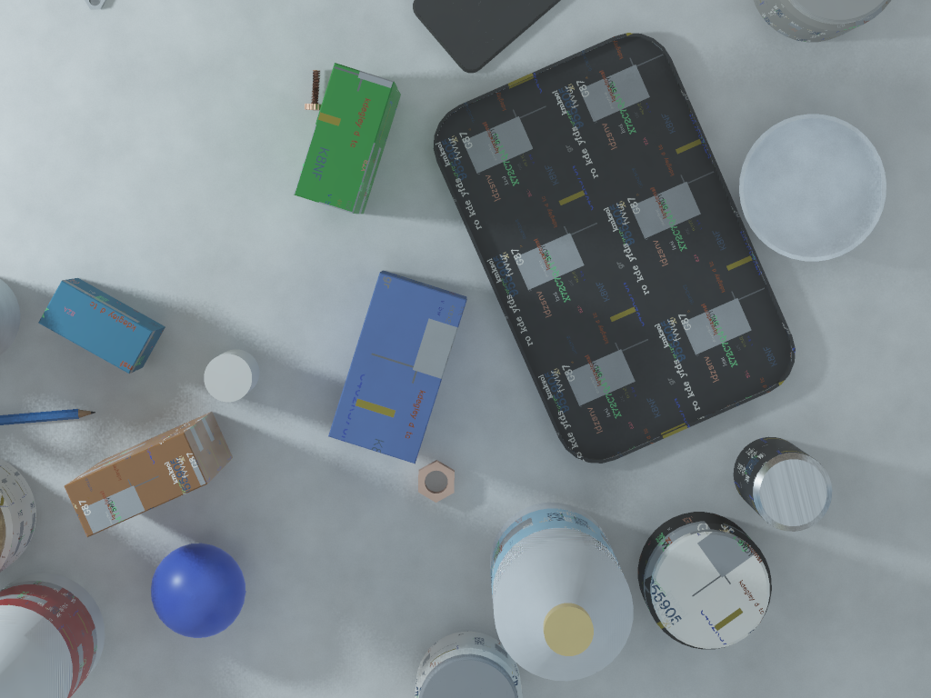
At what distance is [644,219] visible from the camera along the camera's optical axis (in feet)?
6.07

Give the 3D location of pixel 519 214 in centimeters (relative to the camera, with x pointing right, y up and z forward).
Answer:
(3.9, 9.6, 185.1)

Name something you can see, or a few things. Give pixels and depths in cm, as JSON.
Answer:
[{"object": "cylinder", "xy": [231, 375], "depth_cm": 179.4}, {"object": "bowl", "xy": [812, 187], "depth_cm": 184.9}]

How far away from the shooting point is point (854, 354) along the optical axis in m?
1.86

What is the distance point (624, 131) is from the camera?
1848 millimetres

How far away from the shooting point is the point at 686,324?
6.086 ft

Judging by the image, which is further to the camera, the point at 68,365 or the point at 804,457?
the point at 68,365

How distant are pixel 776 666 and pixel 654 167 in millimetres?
370

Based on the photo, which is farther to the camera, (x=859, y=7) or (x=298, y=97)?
(x=298, y=97)

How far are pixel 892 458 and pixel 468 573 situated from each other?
0.32 m

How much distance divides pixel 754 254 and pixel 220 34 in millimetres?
411

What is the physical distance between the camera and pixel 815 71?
184.9 cm

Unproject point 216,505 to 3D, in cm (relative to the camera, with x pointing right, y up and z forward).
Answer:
(-17.9, -11.3, 186.4)

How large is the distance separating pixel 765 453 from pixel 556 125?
0.917ft

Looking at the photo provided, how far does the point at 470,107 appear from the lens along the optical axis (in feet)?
6.06

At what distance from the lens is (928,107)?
6.072 ft

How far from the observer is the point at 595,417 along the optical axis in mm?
1858
